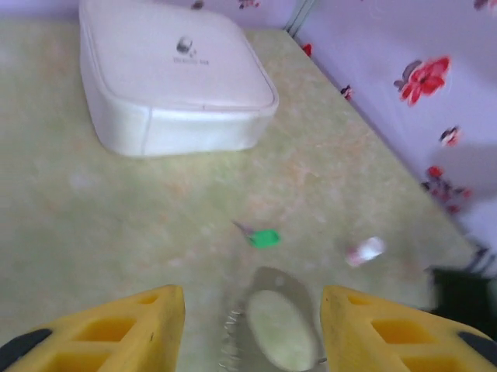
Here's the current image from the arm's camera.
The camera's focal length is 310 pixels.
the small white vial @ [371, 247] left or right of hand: right
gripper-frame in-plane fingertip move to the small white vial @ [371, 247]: 168 mm to the right; 215 mm down
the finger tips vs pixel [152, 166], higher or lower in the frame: lower
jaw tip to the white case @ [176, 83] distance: 346 mm
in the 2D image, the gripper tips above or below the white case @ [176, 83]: below
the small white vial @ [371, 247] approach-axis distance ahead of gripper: 269 mm
